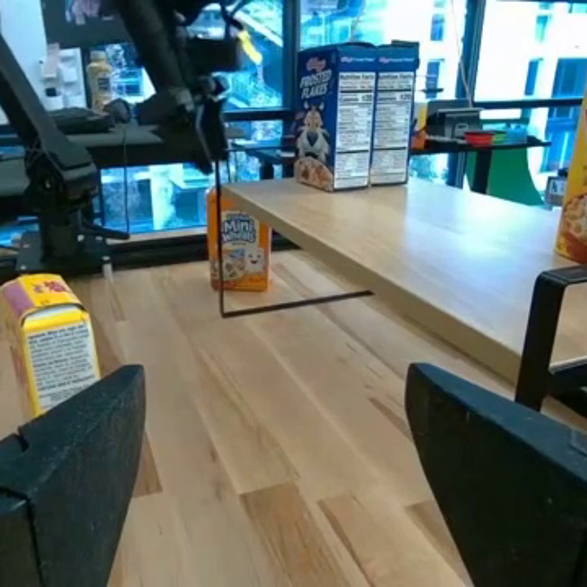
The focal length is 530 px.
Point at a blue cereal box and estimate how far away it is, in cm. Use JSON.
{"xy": [336, 66], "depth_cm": 44.2}
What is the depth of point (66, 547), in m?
0.07
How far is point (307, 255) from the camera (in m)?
0.79
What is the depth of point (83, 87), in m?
1.66
